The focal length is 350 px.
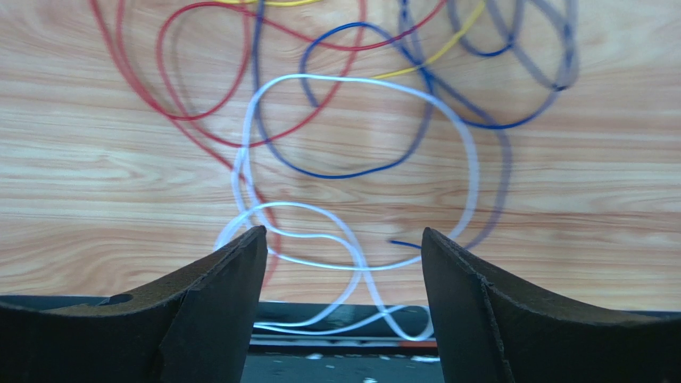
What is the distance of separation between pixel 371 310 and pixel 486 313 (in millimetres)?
166

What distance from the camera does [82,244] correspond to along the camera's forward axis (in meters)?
0.207

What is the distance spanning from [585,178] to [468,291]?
169 millimetres

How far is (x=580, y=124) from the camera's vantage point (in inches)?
7.99

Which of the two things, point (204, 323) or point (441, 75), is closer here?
point (204, 323)

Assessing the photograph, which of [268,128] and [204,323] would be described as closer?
[204,323]

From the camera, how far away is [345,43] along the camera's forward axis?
18.5 cm

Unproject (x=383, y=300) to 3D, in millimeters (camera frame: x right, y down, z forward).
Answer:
(25, 69, 227)

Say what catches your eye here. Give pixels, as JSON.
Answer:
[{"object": "yellow cable", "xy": [435, 56]}, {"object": "blue cable", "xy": [350, 176]}, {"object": "red cable", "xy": [169, 114]}, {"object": "white cable", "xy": [471, 159]}]

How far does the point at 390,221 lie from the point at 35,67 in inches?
8.31

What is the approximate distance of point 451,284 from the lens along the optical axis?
108mm

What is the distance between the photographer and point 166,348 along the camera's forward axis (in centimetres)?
6.8

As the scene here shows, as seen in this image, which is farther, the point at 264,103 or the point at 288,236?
the point at 288,236

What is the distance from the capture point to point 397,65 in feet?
0.621

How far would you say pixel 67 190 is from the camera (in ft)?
0.650

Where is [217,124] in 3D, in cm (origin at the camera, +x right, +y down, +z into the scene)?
(-7.2, -4.0, 19.3)

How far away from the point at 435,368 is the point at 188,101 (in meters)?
0.235

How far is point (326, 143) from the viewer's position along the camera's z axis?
7.81 inches
